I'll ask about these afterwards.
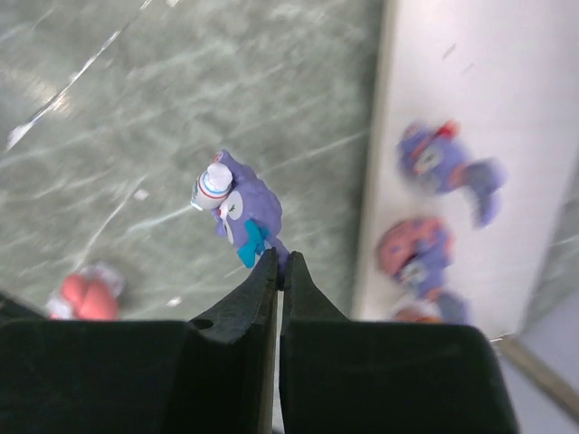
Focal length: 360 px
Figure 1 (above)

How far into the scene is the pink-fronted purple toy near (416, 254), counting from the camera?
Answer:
10.1 in
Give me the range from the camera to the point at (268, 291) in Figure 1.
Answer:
3.9 in
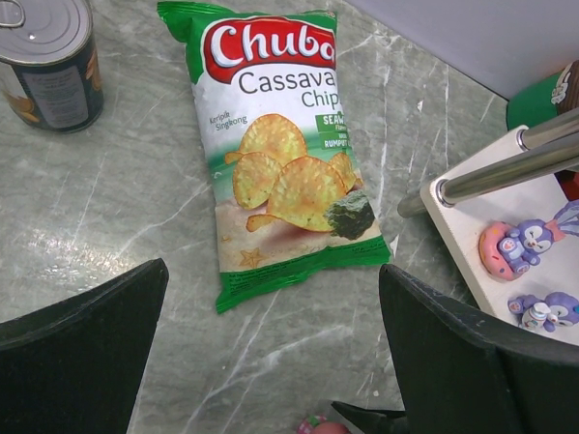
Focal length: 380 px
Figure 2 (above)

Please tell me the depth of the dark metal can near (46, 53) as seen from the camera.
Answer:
9.3 in
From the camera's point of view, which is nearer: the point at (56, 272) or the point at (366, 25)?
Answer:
the point at (56, 272)
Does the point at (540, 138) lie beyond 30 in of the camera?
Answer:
no
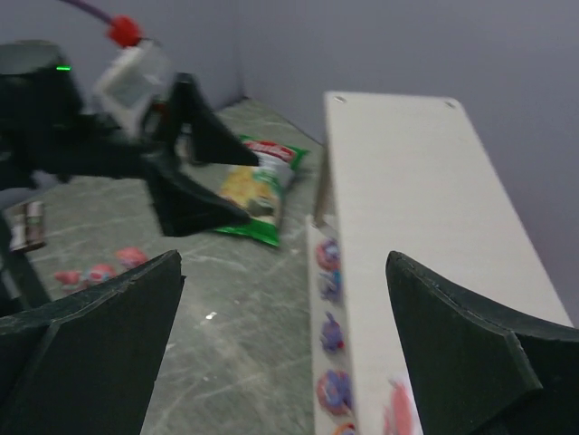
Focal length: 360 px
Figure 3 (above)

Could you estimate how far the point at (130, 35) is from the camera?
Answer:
10.6 in
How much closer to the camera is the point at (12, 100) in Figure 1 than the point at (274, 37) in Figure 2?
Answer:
3.5 in
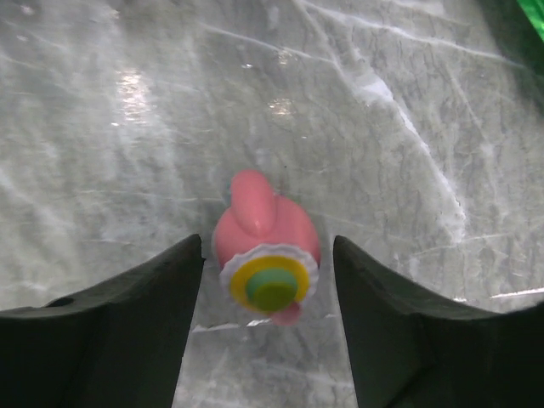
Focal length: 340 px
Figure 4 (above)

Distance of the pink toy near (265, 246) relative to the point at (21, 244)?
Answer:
4.8 in
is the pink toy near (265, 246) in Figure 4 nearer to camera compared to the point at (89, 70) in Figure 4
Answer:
yes
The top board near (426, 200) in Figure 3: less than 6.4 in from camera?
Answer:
no
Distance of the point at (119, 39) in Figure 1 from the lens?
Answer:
9.3 in
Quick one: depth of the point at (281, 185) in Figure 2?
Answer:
12.3 in
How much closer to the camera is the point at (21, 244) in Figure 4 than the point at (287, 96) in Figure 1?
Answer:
5.2 in
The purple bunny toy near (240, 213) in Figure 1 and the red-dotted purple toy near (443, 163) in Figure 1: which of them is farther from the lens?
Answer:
the red-dotted purple toy
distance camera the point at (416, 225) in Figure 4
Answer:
6.7 in
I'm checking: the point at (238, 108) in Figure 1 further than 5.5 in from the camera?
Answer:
yes
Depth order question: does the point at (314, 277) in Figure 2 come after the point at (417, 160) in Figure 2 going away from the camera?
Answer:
no
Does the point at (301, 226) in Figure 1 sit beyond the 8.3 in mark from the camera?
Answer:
yes
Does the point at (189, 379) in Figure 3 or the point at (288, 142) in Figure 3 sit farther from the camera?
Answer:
the point at (288, 142) in Figure 3
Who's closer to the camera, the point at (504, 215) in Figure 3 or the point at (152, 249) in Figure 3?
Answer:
the point at (504, 215) in Figure 3
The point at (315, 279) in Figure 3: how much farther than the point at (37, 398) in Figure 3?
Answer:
22.4 in
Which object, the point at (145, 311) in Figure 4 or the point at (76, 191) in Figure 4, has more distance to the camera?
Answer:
the point at (76, 191) in Figure 4
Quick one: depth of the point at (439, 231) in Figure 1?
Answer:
10.6 in
